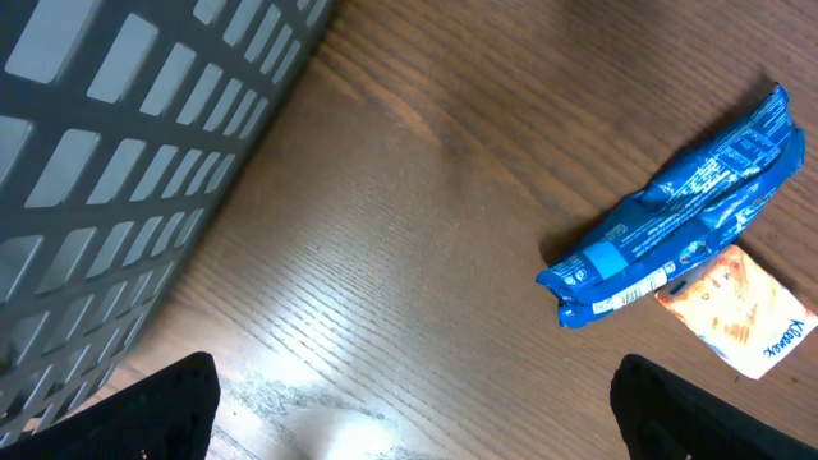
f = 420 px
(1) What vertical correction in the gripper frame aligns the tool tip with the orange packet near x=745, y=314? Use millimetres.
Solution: Move the gripper 82 millimetres down.
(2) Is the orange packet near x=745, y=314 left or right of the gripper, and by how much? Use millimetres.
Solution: For the orange packet near x=745, y=314: 201 millimetres right.
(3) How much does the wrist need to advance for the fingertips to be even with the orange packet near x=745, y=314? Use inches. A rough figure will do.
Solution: About 5 inches along the axis.
